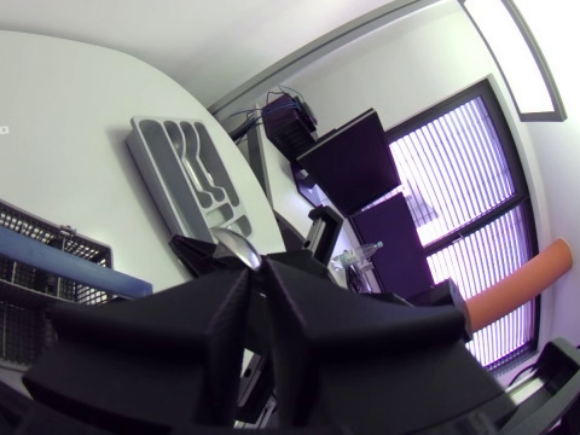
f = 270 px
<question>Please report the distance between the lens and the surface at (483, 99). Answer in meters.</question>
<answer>About 1.825 m.</answer>
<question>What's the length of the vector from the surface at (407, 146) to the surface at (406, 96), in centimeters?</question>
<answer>About 44.5 cm.</answer>
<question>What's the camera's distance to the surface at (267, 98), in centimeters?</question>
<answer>About 146.8 cm.</answer>
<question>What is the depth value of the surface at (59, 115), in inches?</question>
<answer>About 13.2 in.</answer>
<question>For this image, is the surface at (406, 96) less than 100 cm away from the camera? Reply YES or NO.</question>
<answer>NO.</answer>
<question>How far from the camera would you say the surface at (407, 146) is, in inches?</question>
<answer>About 85.5 in.</answer>
